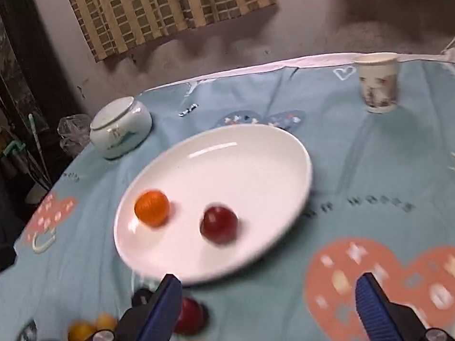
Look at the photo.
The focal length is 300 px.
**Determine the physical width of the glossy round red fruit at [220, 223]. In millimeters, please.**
38

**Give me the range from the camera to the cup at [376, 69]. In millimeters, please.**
364

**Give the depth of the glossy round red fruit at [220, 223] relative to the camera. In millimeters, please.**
290

